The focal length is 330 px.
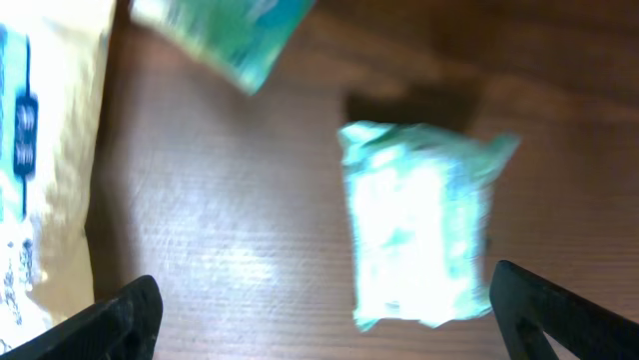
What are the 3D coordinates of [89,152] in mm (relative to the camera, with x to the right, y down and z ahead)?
(-86, -10, 122)

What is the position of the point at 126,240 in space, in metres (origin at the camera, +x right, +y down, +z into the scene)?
(-0.098, 0.032, 0.165)

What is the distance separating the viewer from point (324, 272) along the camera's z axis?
0.620 feet

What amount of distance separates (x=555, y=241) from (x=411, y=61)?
0.154 meters

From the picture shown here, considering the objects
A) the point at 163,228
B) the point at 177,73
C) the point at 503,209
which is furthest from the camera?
the point at 503,209

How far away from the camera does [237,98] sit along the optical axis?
0.491 feet

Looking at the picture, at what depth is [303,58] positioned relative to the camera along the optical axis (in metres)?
0.148

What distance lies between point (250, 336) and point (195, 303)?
0.040 m

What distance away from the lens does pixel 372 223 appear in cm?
15.5

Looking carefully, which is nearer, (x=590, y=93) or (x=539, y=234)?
(x=590, y=93)

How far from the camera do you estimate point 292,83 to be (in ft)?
0.496

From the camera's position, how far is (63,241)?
0.121 metres

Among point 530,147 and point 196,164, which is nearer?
point 196,164

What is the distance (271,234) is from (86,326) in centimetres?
11.2

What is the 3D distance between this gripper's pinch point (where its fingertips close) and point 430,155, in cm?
7.8

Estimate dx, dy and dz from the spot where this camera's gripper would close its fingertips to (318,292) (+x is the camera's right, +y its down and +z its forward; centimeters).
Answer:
(0.1, 3.3, 9.8)

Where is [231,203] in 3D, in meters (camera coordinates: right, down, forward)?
(-0.044, 0.013, 0.167)

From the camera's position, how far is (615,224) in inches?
8.27

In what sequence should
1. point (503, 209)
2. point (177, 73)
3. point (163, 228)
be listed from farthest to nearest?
point (503, 209)
point (163, 228)
point (177, 73)

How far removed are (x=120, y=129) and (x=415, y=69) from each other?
0.142 metres

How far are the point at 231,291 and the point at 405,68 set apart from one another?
152mm

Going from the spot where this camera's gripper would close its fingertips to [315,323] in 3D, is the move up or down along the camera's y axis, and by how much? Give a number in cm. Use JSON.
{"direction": "down", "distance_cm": 5.5}

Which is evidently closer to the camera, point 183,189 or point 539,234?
point 183,189

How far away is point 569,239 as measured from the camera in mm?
208

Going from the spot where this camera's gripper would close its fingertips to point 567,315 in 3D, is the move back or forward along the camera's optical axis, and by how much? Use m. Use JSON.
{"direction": "back", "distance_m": 0.028}

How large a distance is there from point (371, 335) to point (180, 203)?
146mm

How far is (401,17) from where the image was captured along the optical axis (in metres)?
0.148
